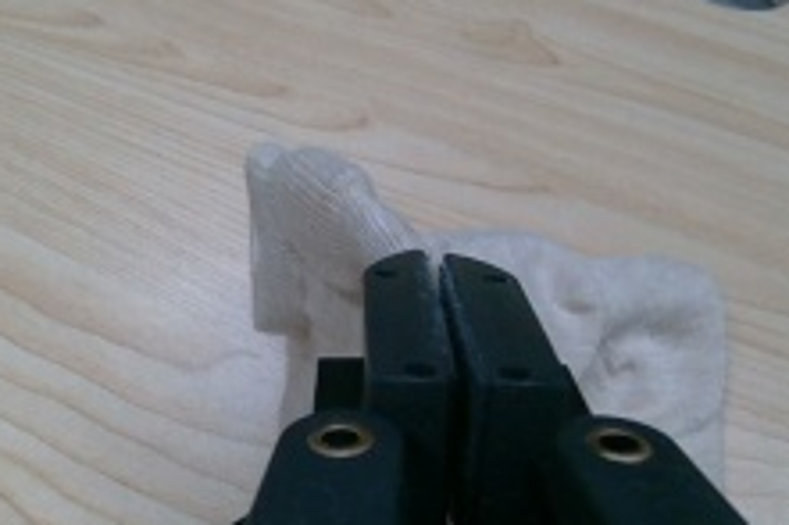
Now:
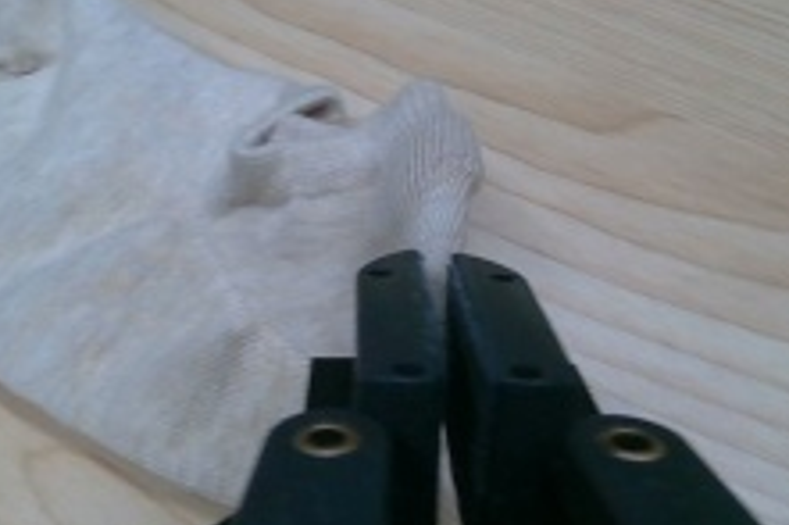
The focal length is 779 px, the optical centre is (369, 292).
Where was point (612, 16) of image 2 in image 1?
[225, 259]
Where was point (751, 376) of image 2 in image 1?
out of view
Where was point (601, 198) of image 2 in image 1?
[180, 431]
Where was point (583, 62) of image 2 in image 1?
[193, 305]
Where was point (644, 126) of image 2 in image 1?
[226, 364]
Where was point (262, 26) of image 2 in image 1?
out of view
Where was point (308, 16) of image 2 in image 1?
out of view
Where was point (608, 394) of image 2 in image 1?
out of view
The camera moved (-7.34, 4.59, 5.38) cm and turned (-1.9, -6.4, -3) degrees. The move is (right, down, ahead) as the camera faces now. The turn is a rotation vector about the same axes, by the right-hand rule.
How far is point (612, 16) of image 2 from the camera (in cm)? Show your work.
Match in image 1: (225, 259)
Lens distortion: small
Corrected for the turn = (225, 259) rotated by (1.9, 6.4, 3) degrees = (316, 229)
Parallax in x = 316 - 612 = -296 px
Pixels from centre = 316 - 369 = -53 px
Depth = (focal length * move right - pixels from centre * move ahead) / parallax = (779 * (-7.34) - (-53) * 5.38) / (-296) = (-5717.86 - (-285.14)) / (-296) = -5432.72 / (-296) = 18.4 cm
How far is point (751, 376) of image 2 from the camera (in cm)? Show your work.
Match in image 1: out of view, so can't triangulate
Estimated depth: about 13.0 cm
